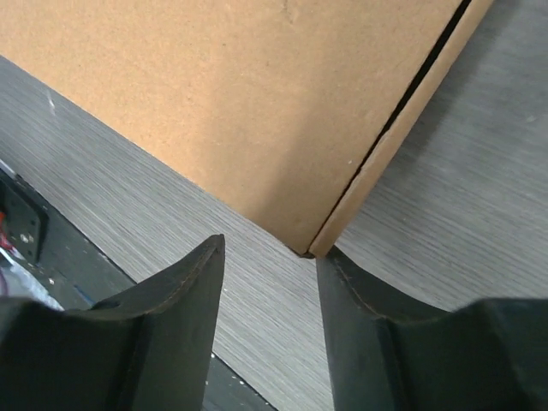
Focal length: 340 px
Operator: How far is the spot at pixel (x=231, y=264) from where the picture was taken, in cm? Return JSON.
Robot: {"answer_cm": 23.3}
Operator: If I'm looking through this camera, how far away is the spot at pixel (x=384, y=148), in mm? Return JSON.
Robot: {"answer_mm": 112}
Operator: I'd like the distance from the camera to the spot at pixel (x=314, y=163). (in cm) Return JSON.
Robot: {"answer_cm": 11.8}
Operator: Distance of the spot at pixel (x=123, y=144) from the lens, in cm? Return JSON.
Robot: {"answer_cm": 26.5}
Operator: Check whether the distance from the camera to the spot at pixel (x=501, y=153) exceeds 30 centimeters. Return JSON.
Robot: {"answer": false}
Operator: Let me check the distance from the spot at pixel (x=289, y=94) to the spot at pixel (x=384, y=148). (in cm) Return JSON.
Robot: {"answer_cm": 3.7}
